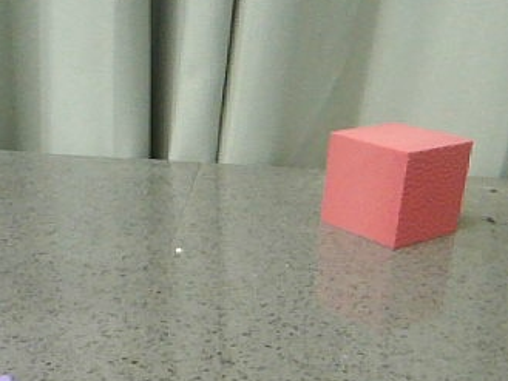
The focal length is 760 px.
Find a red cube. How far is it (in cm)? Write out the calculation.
Location: (396, 176)
Edge pixels: (327, 172), (460, 197)
Size in pixels = sqrt((460 - 327)**2 + (197 - 172)**2) = 135 px
True size ~ 8.3 cm
Depth = focal length * true size / size in pixels = 760 * 8.3 / 135 = 46.7 cm
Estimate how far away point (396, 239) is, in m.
0.46
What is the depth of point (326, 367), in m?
0.33
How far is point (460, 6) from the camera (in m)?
0.57
